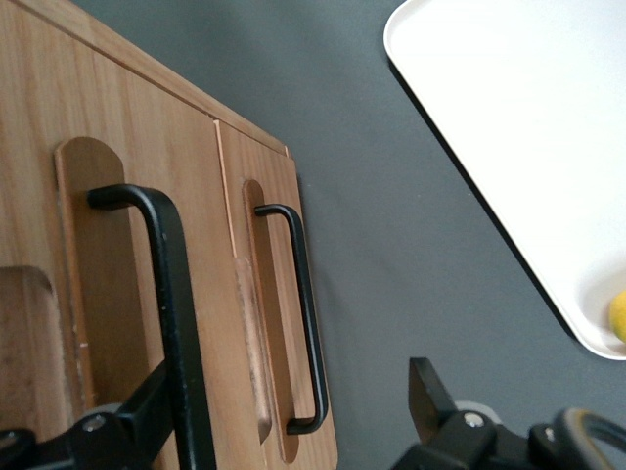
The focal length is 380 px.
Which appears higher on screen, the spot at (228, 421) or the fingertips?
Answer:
the fingertips
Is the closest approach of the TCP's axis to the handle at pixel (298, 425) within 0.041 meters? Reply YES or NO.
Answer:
NO
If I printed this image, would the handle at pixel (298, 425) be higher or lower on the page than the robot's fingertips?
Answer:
lower
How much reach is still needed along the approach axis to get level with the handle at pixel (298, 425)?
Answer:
10.8 centimeters
